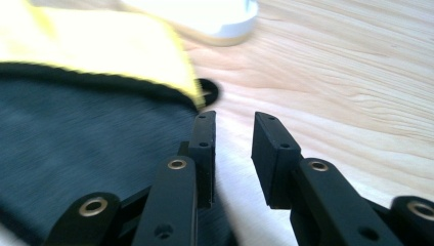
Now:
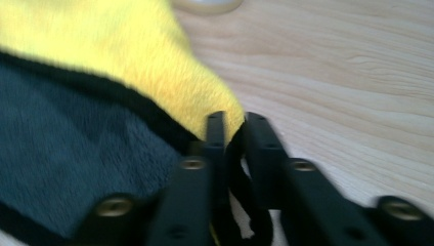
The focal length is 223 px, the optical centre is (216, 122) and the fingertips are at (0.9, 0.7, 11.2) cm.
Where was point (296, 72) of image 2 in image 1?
[301, 107]
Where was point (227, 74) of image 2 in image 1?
[235, 107]
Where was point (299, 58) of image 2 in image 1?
[304, 94]
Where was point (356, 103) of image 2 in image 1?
[358, 141]
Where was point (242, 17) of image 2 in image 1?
[251, 50]
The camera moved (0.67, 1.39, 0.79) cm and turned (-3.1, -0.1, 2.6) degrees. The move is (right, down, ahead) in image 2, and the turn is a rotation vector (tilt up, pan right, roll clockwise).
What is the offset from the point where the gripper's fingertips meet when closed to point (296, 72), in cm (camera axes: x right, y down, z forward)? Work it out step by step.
In image 1: (301, 107)
Lens distortion: small
With the camera's turn undone = (301, 107) rotated by (3.1, 0.1, -2.6) degrees = (301, 91)
Parallax in y = 91 − 72 = 19 px
Pixels from centre = 91 − 122 = -31 px
Depth = (focal length × move down − pixels from centre × move ahead) / parallax = (223 × 1.39 − (-31) × 0.79) / 19 = (309.97 − (-24.49)) / 19 = 334.46 / 19 = 17.6 cm
Right of the camera = (x − centre x) × depth / focal length = (296 − 216) × 17.6 / 223 = 6.3 cm
Down from the camera = (y − centre y) × depth / focal length = (72 − 122) × 17.6 / 223 = -3.9 cm
From the fingertips = (right, down, depth) − fingertips = (6.3, -3.9, 17.6) − (0.9, 0.7, 11.2) = (5.4, -4.6, 6.4) cm
Between the fingers? no
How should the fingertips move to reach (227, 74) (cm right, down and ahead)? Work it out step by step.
In image 1: (235, 107)
Lens distortion: small
With the camera's turn undone = (235, 107) rotated by (3.1, 0.1, -2.6) degrees = (235, 94)
Parallax in y = 94 − 74 = 20 px
Pixels from centre = 94 − 122 = -28 px
Depth = (focal length × move down − pixels from centre × move ahead) / parallax = (223 × 1.39 − (-28) × 0.79) / 20 = (309.97 − (-22.12)) / 20 = 332.09 / 20 = 16.6 cm
Right of the camera = (x − centre x) × depth / focal length = (227 − 216) × 16.6 / 223 = 0.8 cm
Down from the camera = (y − centre y) × depth / focal length = (74 − 122) × 16.6 / 223 = -3.6 cm
From the fingertips = (right, down, depth) − fingertips = (0.8, -3.6, 16.6) − (0.9, 0.7, 11.2) = (-0.1, -4.3, 5.4) cm
Between the fingers? no
